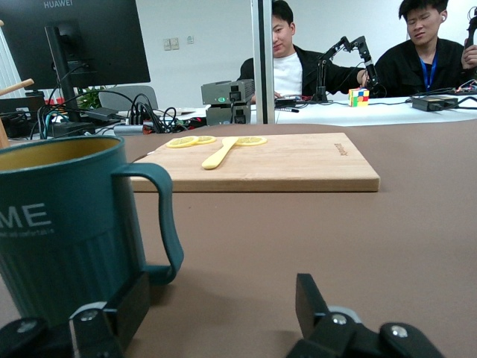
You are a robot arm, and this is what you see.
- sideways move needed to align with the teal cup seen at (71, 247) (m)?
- Left by 0.075 meters.
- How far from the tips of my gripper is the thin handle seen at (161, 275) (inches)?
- 1.6 inches.
